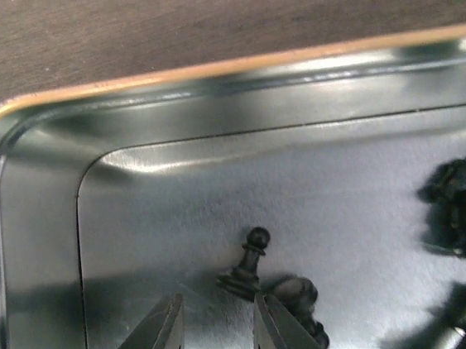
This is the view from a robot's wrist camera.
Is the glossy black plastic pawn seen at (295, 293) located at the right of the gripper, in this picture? yes
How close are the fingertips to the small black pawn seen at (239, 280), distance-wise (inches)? 0.7
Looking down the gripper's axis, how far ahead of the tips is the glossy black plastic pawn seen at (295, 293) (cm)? 1.1
